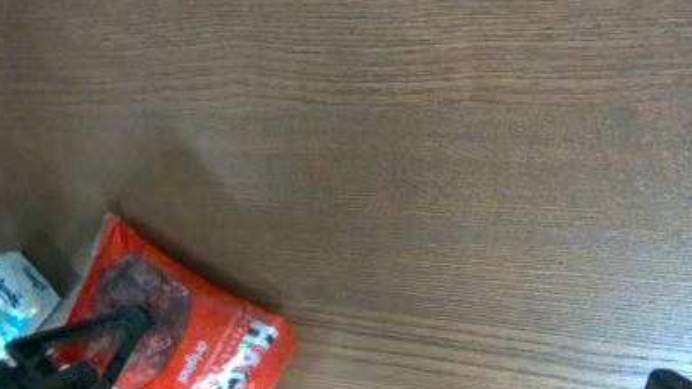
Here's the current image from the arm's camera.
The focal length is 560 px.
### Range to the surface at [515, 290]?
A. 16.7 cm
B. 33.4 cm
B.

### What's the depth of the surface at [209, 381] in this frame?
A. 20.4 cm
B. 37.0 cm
B.

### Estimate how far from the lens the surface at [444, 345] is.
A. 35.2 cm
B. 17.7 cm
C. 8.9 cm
A.

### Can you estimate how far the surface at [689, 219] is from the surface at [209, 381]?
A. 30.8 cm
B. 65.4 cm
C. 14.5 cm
A.

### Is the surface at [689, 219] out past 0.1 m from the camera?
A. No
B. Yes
B.

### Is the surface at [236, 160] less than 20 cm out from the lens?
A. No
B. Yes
A.

